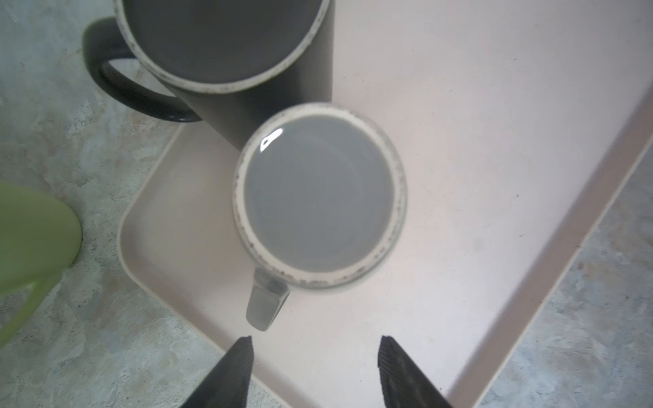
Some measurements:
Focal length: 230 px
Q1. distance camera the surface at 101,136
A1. 18.7 cm

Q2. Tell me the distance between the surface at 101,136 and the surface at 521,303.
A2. 34.0 cm

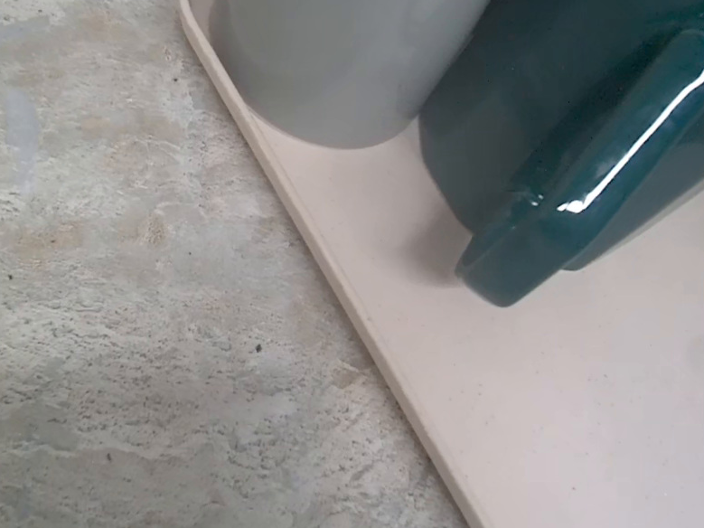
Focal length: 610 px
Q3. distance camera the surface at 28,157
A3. 16.9 cm

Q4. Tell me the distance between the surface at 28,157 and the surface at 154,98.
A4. 4.4 cm

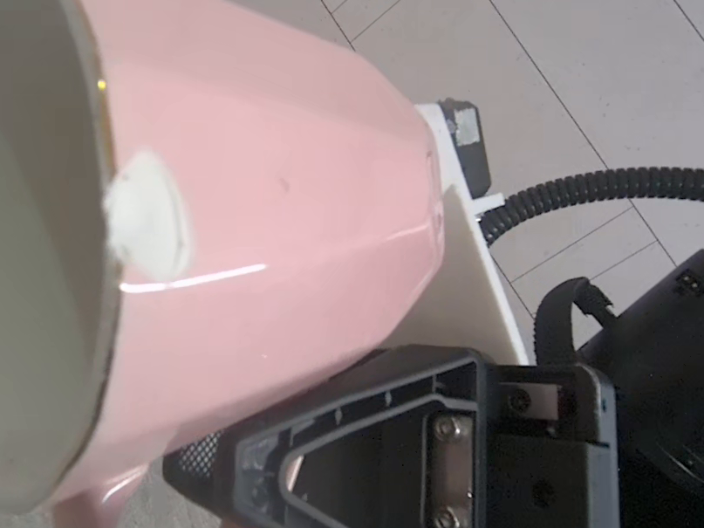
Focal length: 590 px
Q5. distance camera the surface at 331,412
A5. 14.0 cm

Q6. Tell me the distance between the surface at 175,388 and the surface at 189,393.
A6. 0.4 cm

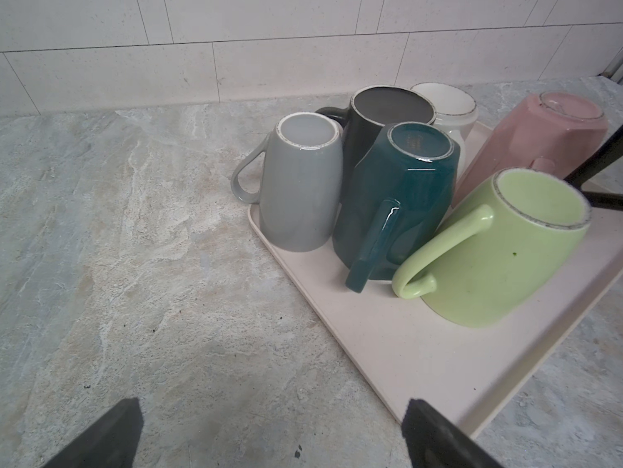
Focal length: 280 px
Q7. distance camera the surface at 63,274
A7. 23.8 cm

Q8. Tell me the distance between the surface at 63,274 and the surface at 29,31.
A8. 37.2 cm

